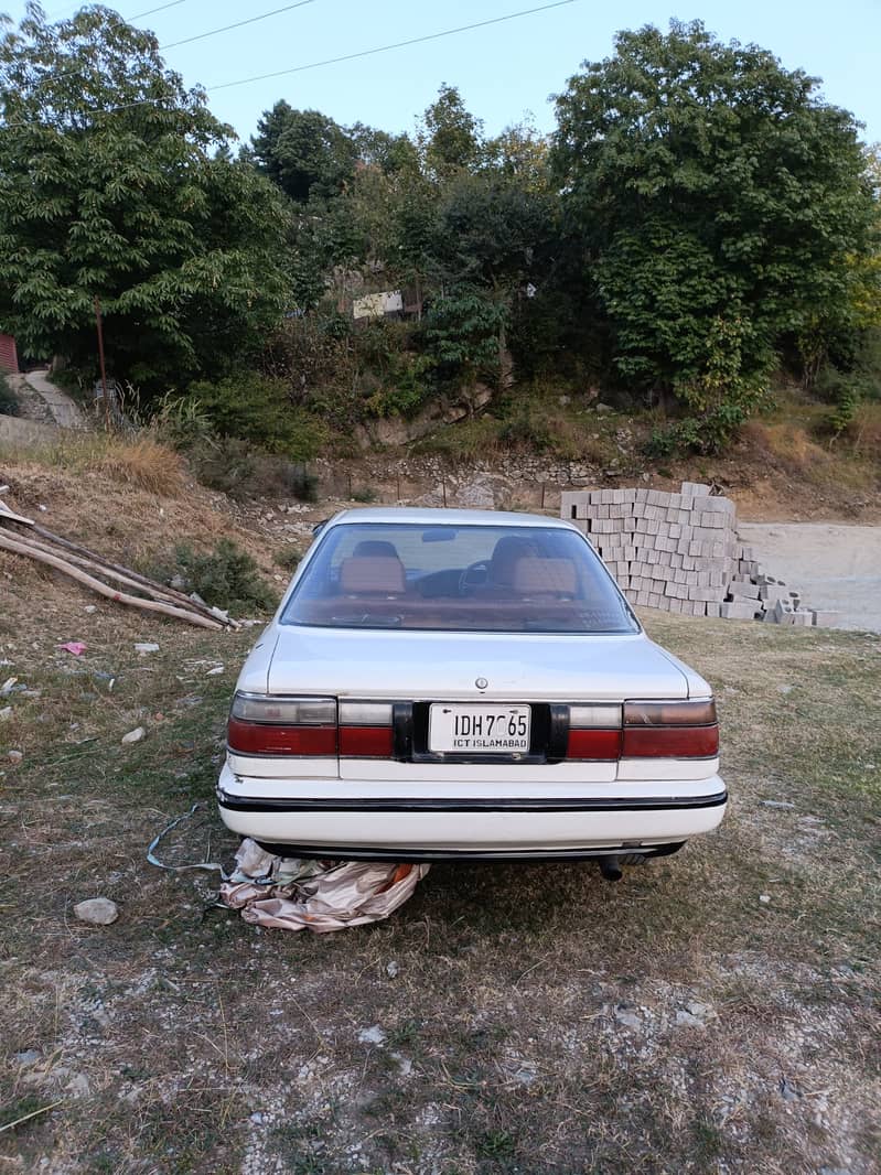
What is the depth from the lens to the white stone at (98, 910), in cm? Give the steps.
Edges: (74, 915), (118, 910)
Real size parallel to the image plane ≈ 15.1 cm
Apparent size = √((118 - 74)² + (915 - 910)²) = 44 px
Focal length ≈ 760 px
Distance = focal length · real size / apparent size = 760 · 15.1 / 44 = 260.8 cm
